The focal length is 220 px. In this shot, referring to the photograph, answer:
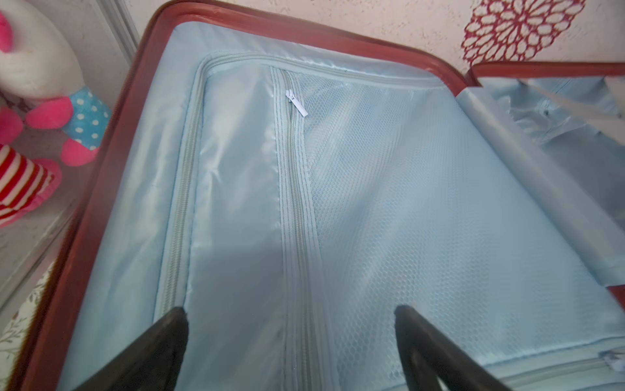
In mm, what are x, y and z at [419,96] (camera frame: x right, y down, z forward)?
(154, -114, 274)

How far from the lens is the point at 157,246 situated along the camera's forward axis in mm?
145

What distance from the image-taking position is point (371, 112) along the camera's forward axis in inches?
9.30

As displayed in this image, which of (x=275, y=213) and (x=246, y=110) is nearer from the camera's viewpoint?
(x=275, y=213)

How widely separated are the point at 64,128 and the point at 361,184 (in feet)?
1.312

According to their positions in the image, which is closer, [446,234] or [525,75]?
[446,234]

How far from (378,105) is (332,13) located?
0.253 meters

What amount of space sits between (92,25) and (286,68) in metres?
0.410

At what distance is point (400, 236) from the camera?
167 mm

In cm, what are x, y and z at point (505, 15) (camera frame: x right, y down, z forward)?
(35.2, -28.3, 36.8)

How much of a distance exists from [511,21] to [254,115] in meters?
0.491

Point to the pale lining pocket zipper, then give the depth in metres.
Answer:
(297, 108), 0.213 metres

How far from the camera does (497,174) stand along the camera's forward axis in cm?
22.1

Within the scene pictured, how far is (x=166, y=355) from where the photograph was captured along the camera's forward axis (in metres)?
0.079

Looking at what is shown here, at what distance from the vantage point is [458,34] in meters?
0.394

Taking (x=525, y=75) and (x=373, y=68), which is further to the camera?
(x=525, y=75)

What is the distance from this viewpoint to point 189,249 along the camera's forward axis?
147mm

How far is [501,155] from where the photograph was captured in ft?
0.770
